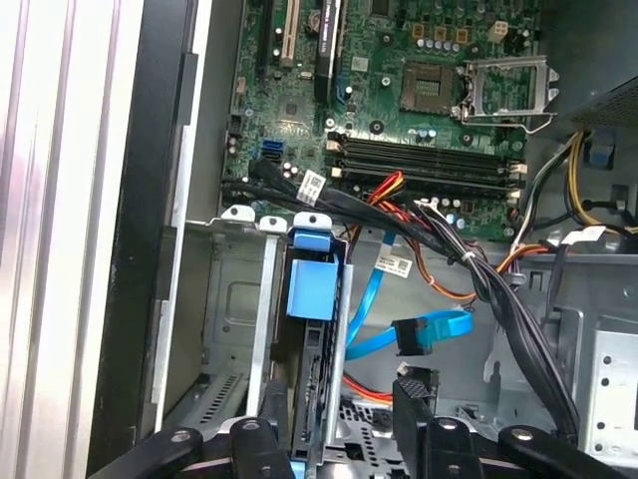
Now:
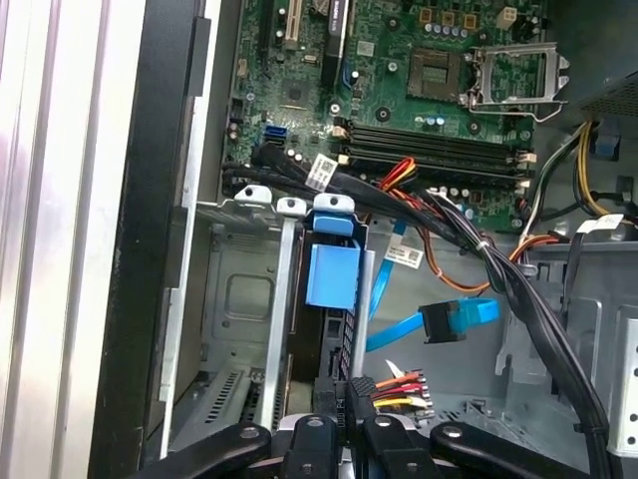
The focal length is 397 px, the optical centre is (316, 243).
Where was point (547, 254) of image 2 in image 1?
[537, 264]
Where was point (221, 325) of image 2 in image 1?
[222, 330]
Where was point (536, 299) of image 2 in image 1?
[519, 309]
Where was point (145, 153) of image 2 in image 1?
[137, 178]
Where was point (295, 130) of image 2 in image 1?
[292, 143]
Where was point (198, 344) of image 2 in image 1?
[200, 348]
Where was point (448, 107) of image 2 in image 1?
[440, 119]
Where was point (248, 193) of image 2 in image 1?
[234, 212]
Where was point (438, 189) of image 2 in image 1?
[429, 200]
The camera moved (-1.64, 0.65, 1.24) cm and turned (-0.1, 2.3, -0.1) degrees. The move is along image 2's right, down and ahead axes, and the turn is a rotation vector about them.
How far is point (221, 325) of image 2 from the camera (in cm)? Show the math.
In image 1: (222, 330)
Lens distortion: small
Corrected for the turn = (222, 330) rotated by (0.1, -2.3, 0.1) degrees = (205, 330)
Disparity in x = 205 − 221 = -16 px
Pixels from centre = 205 − 316 = -111 px
Depth = (focal length × move right − pixels from centre × move ahead) ÷ disparity = (397 × (-1.64) − (-111) × 1.24) ÷ (-16) = (-651.08 − (-137.64)) ÷ (-16) = -513.44 ÷ (-16) = 32.1 cm
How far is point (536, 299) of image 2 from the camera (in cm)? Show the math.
In image 1: (519, 309)
Lens distortion: small
Corrected for the turn = (519, 309) rotated by (0.1, -2.3, 0.1) degrees = (499, 307)
Disparity in x = 499 − 536 = -37 px
Pixels from centre = 499 − 316 = 183 px
Depth = (focal length × move right − pixels from centre × move ahead) ÷ disparity = (397 × (-1.64) − 183 × 1.24) ÷ (-37) = (-651.08 − 226.92) ÷ (-37) = -878 ÷ (-37) = 23.7 cm
